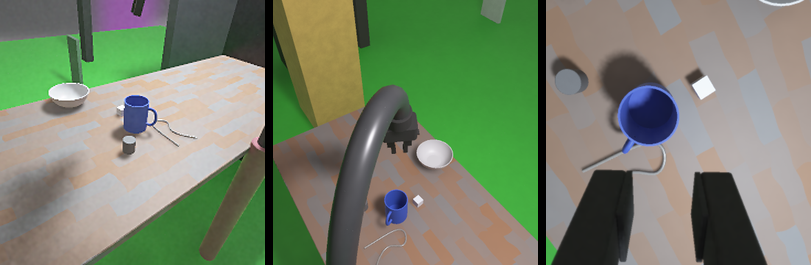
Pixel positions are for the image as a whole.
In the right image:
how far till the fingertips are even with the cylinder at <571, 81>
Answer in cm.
31.6 cm
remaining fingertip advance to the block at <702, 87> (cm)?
33.7 cm
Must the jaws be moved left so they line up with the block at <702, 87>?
No
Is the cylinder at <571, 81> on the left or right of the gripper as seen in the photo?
Left
